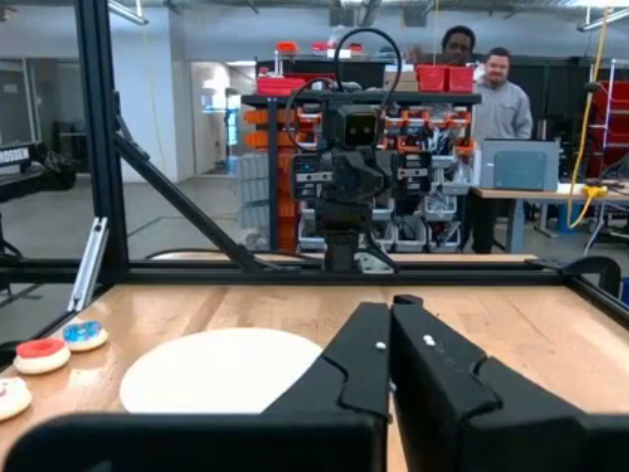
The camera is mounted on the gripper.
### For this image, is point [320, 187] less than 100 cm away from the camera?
Yes.

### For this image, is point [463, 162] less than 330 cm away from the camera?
Yes.

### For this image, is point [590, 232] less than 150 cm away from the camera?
No.

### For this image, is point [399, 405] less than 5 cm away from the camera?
No.

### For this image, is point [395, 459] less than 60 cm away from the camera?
Yes.

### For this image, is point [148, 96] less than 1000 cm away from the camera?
Yes.

